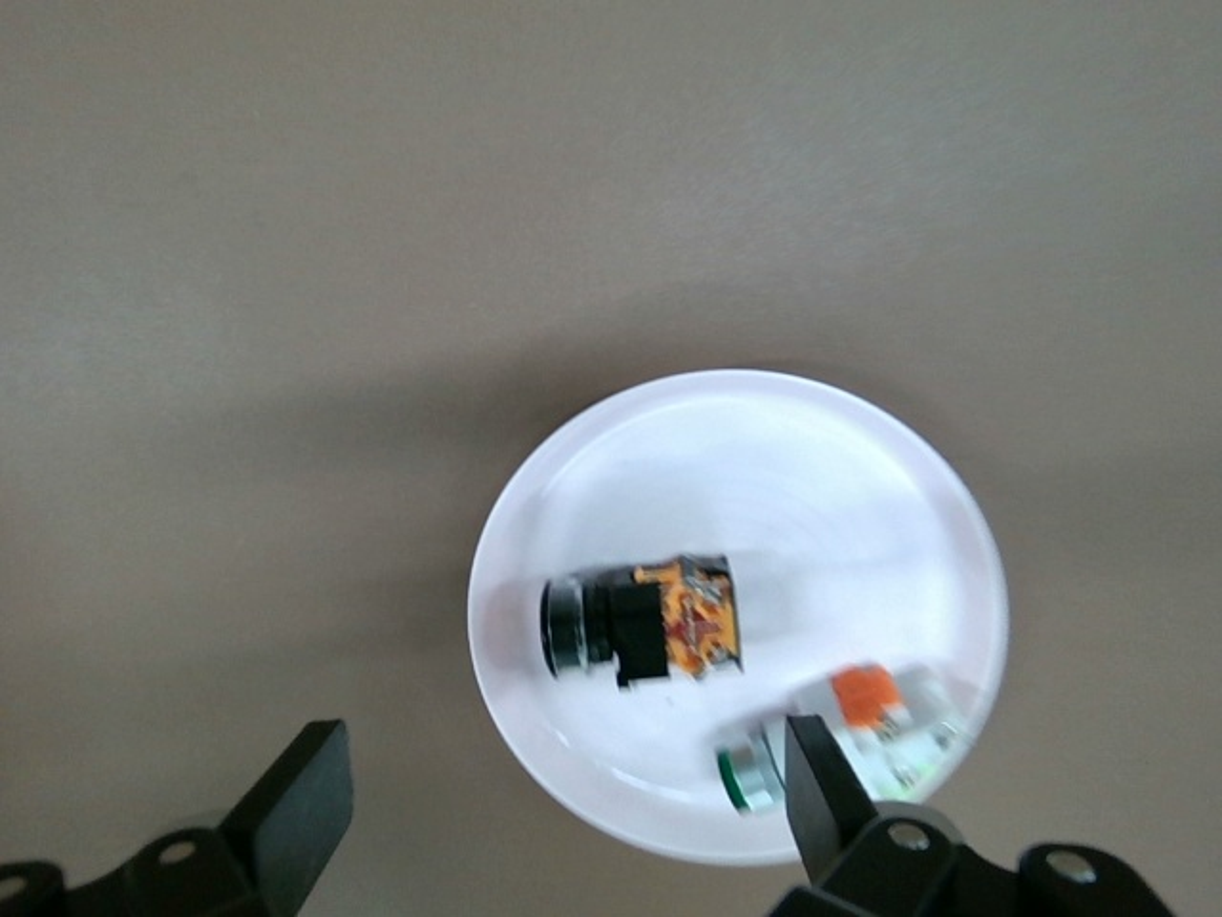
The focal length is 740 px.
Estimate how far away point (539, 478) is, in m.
0.259
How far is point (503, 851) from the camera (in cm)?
30.6
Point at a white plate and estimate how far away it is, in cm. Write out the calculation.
Location: (854, 539)
Edge pixels: (515, 754), (942, 459)
Apparent size = sqrt((942 - 515)^2 + (754 - 459)^2) = 519 px
Actual size ≈ 18.6 cm
Distance = focal length * actual size / apparent size = 740 * 18.6 / 519 = 26.5 cm
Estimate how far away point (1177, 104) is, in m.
0.226
